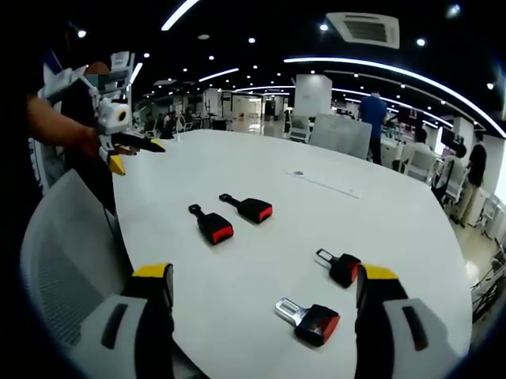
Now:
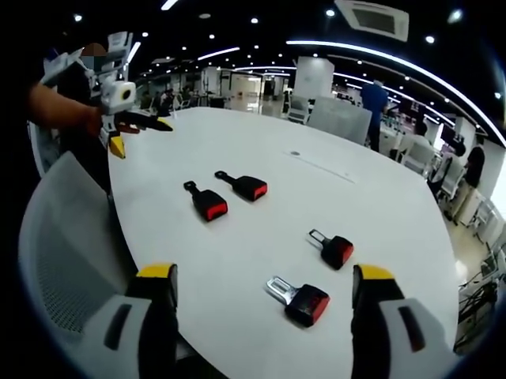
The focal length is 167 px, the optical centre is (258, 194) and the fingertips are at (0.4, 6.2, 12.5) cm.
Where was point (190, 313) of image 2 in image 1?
[197, 335]
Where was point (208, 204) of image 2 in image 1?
[213, 227]
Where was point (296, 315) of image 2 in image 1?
[306, 335]
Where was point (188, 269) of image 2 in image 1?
[194, 293]
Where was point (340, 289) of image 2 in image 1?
[348, 306]
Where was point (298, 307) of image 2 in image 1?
[308, 327]
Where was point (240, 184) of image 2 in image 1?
[245, 206]
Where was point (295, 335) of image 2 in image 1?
[305, 355]
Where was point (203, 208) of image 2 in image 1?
[208, 232]
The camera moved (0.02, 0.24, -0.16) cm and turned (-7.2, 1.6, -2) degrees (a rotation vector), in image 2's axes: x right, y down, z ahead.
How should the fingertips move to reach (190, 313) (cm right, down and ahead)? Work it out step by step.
Same point in image 1: (197, 335)
Lens distortion: too large to triangulate
Depth ≈ 16.3 cm
Right of the camera ≈ -8.8 cm
Down from the camera ≈ 15.5 cm
From the fingertips = (right, down, depth) - fingertips = (-8.8, 15.5, 16.3) - (0.4, 6.2, 12.5) = (-9.2, 9.3, 3.8) cm
Would closing now pinch that exact spot? no
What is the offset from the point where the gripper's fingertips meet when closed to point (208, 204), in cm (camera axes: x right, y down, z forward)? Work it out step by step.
Same point in image 1: (213, 227)
Lens distortion: small
Without the rotation = (213, 227) rotated by (7.2, -1.6, 2) degrees = (208, 204)
Shift in x = 208 - 208 = 0 px, too small to triangulate
Depth ≈ 29.6 cm
Right of the camera ≈ -9.2 cm
Down from the camera ≈ 1.8 cm
From the fingertips = (right, down, depth) - fingertips = (-9.2, 1.8, 29.6) - (0.4, 6.2, 12.5) = (-9.6, -4.4, 17.1) cm
Would closing now pinch that exact spot? no
